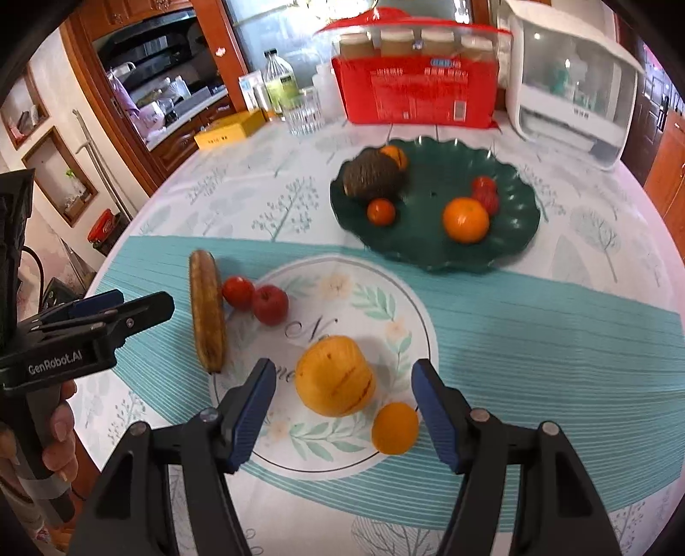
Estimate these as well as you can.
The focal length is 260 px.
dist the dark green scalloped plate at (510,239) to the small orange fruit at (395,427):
7.7 inches.
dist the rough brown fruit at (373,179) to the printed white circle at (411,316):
5.5 inches.
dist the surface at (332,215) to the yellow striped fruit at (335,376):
8.0 inches.
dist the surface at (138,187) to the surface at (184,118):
19.7 inches.
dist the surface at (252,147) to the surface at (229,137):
4.8 inches.
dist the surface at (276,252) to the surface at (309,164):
7.3 inches.
